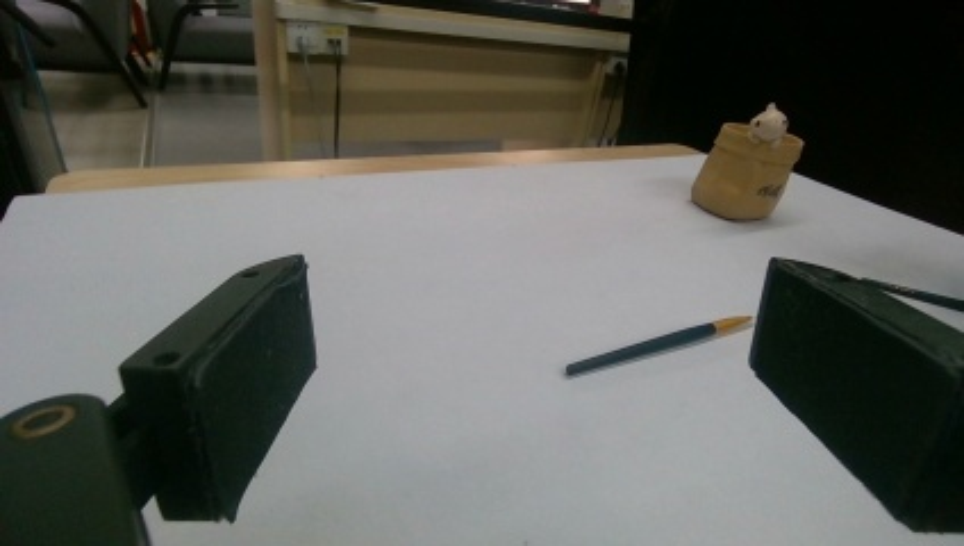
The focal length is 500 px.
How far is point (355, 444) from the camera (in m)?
0.196
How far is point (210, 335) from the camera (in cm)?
6.7
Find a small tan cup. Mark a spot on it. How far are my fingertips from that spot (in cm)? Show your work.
Where the fingertips would meet: pixel (523, 305), depth ~ 11.4 cm
Small tan cup: pixel (742, 174), depth ~ 45.0 cm
Forward = object depth - fingertip depth = 45.0 - 11.4 = 33.6 cm
Right of the fingertips ~ 22.9 cm
Down from the fingertips ~ -9.8 cm
Straight-line distance = sqrt(forward**2 + right**2 + down**2) = sqrt(33.6**2 + 22.9**2 + (-9.8)**2) = 41.8 cm
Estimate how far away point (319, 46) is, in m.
1.439
